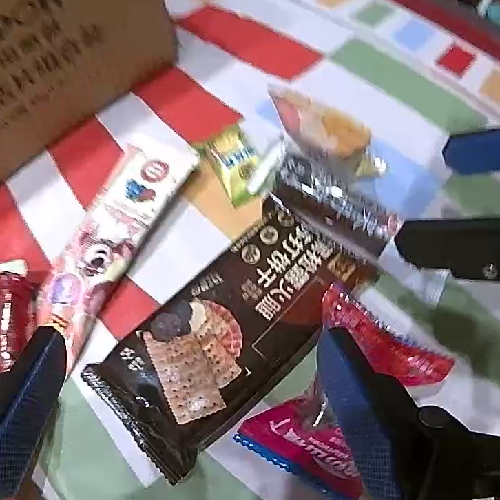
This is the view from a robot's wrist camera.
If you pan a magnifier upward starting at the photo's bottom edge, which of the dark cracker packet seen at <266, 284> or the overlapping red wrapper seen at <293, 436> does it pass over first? the overlapping red wrapper
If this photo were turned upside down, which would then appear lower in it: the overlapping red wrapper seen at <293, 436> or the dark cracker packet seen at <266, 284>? the dark cracker packet
